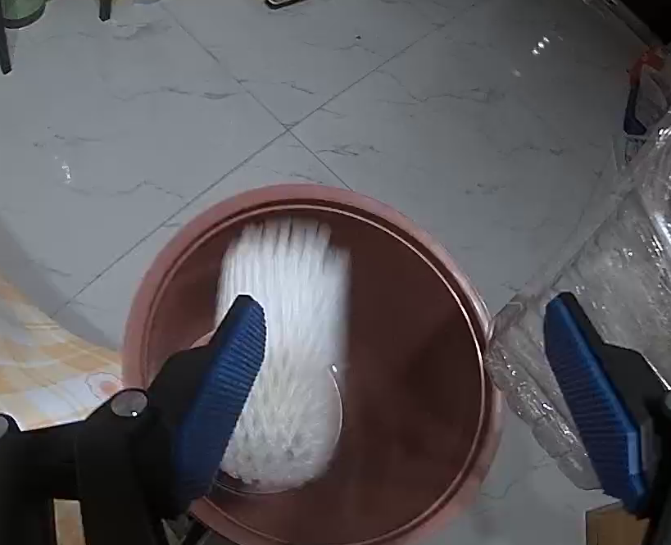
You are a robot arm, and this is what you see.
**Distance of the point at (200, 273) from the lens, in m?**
The depth is 0.329 meters.

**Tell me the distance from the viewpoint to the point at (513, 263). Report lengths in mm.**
Maybe 1323 millimeters.

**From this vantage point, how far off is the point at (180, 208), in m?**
Roughly 1.064 meters from the viewpoint.

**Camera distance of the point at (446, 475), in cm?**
Around 34.1 centimeters.

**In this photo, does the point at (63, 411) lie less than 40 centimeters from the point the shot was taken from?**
yes

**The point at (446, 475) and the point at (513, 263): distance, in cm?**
Close to 107.6 centimeters.

